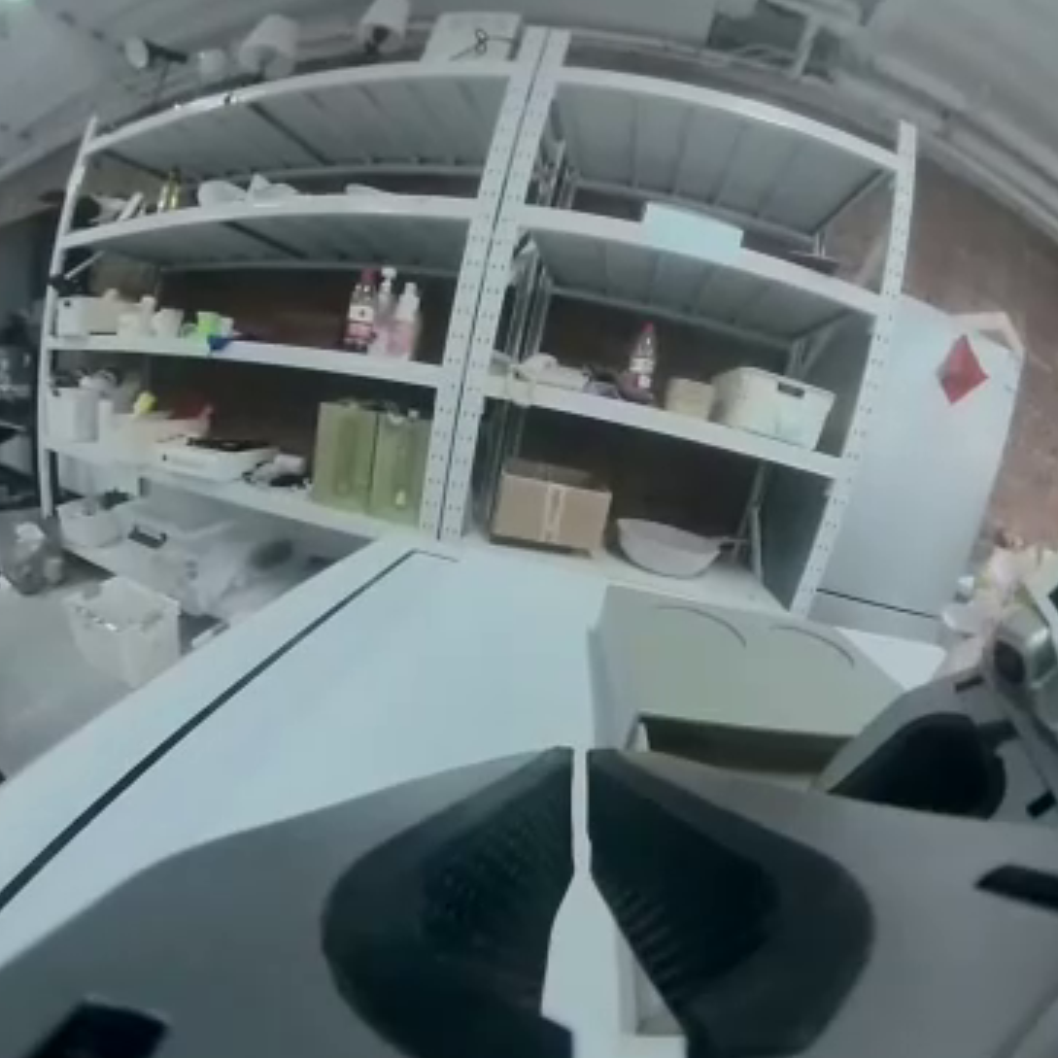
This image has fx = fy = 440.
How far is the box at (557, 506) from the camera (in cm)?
112.0
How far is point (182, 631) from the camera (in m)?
1.17
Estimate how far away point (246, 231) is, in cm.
110.4
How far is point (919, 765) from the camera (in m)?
0.16
